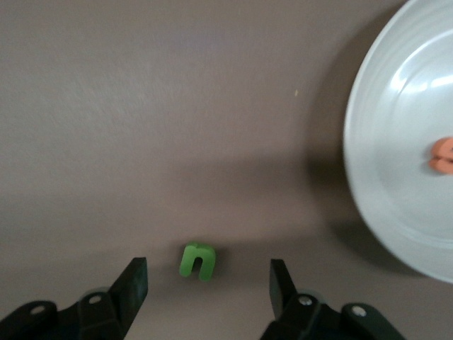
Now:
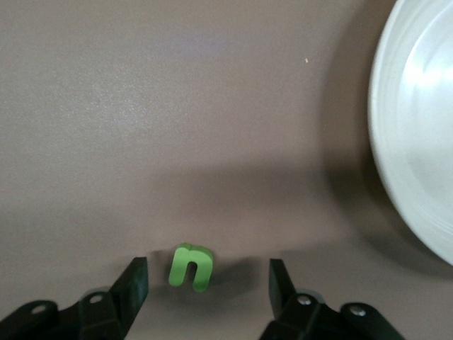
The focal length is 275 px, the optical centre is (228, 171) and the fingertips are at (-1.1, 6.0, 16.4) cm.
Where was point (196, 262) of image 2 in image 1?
[202, 258]
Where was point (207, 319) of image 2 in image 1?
[209, 303]
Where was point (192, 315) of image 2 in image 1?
[197, 299]
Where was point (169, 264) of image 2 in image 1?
[179, 258]
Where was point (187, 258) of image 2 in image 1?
[195, 254]
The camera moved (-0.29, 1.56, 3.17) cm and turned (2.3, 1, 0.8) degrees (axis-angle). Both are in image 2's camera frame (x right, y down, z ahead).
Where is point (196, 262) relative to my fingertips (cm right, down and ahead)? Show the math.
In image 1: (202, 258)
Lens distortion: small
With the camera's turn undone = (202, 258) rotated by (-2.3, -1, -0.8) degrees = (198, 271)
Disparity in y = 271 − 262 = 9 px, too small to triangulate
Estimated depth ≈ 15.8 cm
Right of the camera = (x − centre x) × depth ÷ focal length = (196 − 228) × 15.8 ÷ 275 = -1.8 cm
Down from the camera = (y − centre y) × depth ÷ focal length = (262 − 171) × 15.8 ÷ 275 = 5.2 cm
Offset = (right, down, depth) − fingertips = (-1.8, 5.2, 15.8) − (-1.1, 6.0, 16.4) = (-0.7, -0.8, -0.6) cm
Is that point where the fingertips would close? yes
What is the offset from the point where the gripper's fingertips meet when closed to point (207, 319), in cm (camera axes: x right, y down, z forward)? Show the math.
In image 1: (209, 303)
Lens distortion: small
With the camera's turn undone = (209, 303) rotated by (-2.3, -1, -0.8) degrees = (206, 317)
Disparity in y = 317 − 319 = -2 px, too small to triangulate
Estimated depth ≈ 16.8 cm
Right of the camera ≈ -1.3 cm
Down from the camera ≈ 9.2 cm
Offset = (right, down, depth) − fingertips = (-1.3, 9.2, 16.8) − (-1.1, 6.0, 16.4) = (-0.2, 3.2, 0.4) cm
Is that point where the fingertips would close? no
